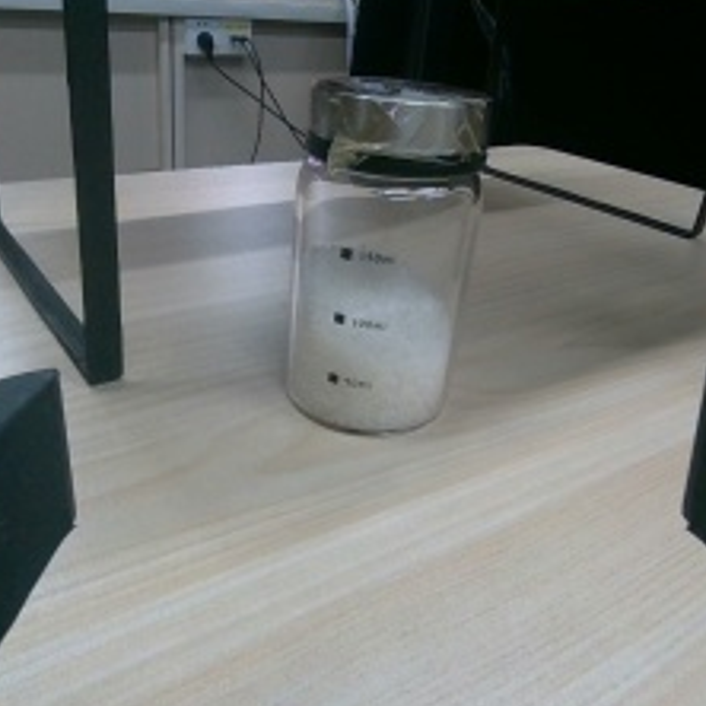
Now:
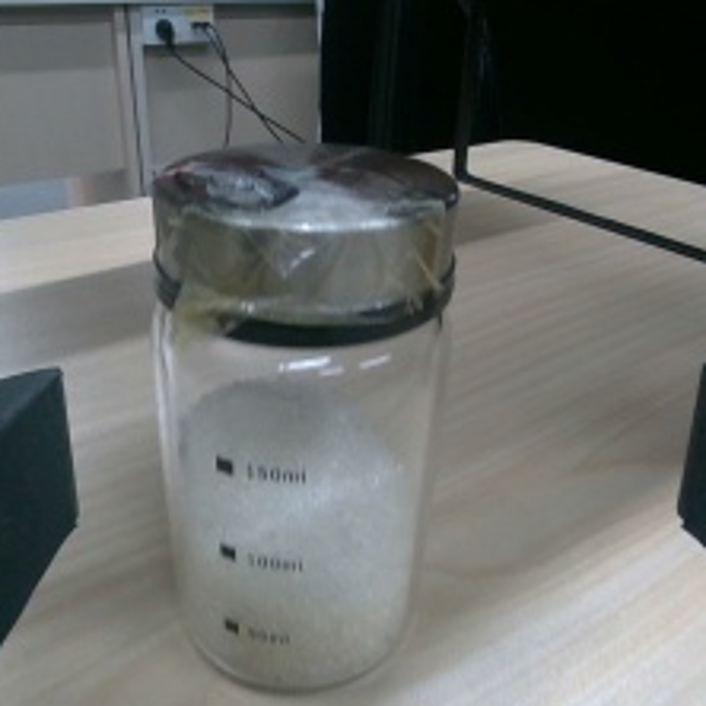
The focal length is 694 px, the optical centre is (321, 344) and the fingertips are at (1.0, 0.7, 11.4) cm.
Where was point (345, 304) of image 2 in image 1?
[428, 149]
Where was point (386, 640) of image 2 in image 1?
[428, 406]
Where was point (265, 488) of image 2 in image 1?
[368, 270]
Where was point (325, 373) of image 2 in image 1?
[408, 198]
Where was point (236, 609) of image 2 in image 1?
[338, 363]
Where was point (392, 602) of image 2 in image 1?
[435, 375]
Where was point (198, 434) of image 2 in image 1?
[329, 236]
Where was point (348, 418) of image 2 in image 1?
[420, 228]
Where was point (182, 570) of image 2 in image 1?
[299, 348]
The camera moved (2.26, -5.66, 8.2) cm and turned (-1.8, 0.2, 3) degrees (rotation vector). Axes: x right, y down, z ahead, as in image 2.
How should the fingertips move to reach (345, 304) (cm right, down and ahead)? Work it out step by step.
Match in image 1: (428, 149)
Lens distortion: small
With the camera's turn undone = (428, 149) rotated by (1.8, -0.2, -3) degrees = (416, 120)
Disparity in y = 120 − 304 = -184 px
Pixels from centre = 120 − 344 = -224 px
Depth = (focal length × move down − pixels from centre × move ahead) ÷ disparity = (694 × (-5.66) − (-224) × 8.2) ÷ (-184) = (-3928.04 − (-1836.8)) ÷ (-184) = -2091.24 ÷ (-184) = 11.4 cm
Right of the camera = (x − centre x) × depth ÷ focal length = (345 − 321) × 11.4 ÷ 694 = 0.4 cm
Down from the camera = (y − centre y) × depth ÷ focal length = (304 − 344) × 11.4 ÷ 694 = -0.7 cm
Offset = (right, down, depth) − fingertips = (0.4, -0.7, 11.4) − (1.0, 0.7, 11.4) = (-0.6, -1.4, 0.0) cm
Between the fingers? maybe
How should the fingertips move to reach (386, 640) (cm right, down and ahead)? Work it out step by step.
Match in image 1: (428, 406)
Lens distortion: small
With the camera's turn undone = (428, 406) rotated by (1.8, -0.2, -3) degrees = (428, 378)
Disparity in y = 378 − 640 = -262 px
Pixels from centre = 378 − 344 = 34 px
Depth = (focal length × move down − pixels from centre × move ahead) ÷ disparity = (694 × (-5.66) − 34 × 8.2) ÷ (-262) = (-3928.04 − 278.8) ÷ (-262) = -4206.84 ÷ (-262) = 16.1 cm
Right of the camera = (x − centre x) × depth ÷ focal length = (386 − 321) × 16.1 ÷ 694 = 1.5 cm
Down from the camera = (y − centre y) × depth ÷ focal length = (640 − 344) × 16.1 ÷ 694 = 6.9 cm
Offset = (right, down, depth) − fingertips = (1.5, 6.9, 16.1) − (1.0, 0.7, 11.4) = (0.5, 6.2, 4.7) cm
Between the fingers? no
